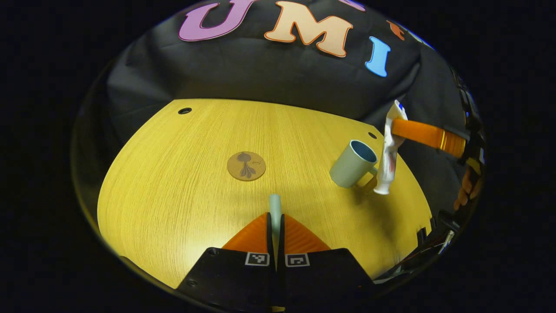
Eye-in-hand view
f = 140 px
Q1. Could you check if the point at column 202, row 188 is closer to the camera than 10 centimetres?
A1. No

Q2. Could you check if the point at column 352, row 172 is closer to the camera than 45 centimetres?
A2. Yes

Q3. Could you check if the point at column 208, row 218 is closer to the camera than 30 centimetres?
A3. Yes

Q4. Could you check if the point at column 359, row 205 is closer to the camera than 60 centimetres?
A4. Yes

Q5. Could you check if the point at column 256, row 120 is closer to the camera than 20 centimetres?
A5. No

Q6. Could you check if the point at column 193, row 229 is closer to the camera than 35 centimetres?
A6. Yes

